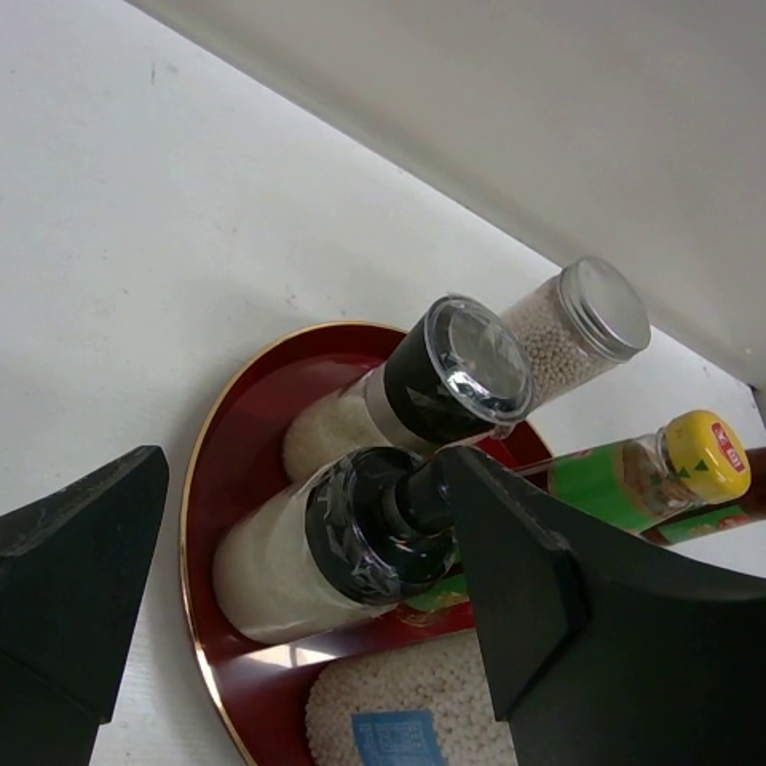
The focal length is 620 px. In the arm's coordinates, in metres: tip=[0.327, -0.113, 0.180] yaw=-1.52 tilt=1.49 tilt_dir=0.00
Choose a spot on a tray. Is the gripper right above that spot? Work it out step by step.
Tray: pixel (257, 682)
Going straight down, the gripper lands at: (99, 613)
Error right in the image ~ 0.076 m
Error up in the image ~ -0.021 m
Image right, in the arm's axes = (cos(yaw), sin(yaw)) = (cos(-1.52), sin(-1.52)) = (0.051, -0.999)
Image up, in the arm's axes = (-sin(yaw), cos(yaw)) = (0.999, 0.051)
Move = error right * image right + error up * image up = 0.076 * (0.051, -0.999) + (-0.021) * (0.999, 0.051) = (-0.017, -0.077) m
New position = tip + move = (0.327, -0.113) + (-0.017, -0.077) = (0.310, -0.190) m
Distance to move = sqrt((-0.017)**2 + (-0.077)**2) = 0.079 m
Lined up (within 0.02 m)? 0.079 >= 0.02, so no
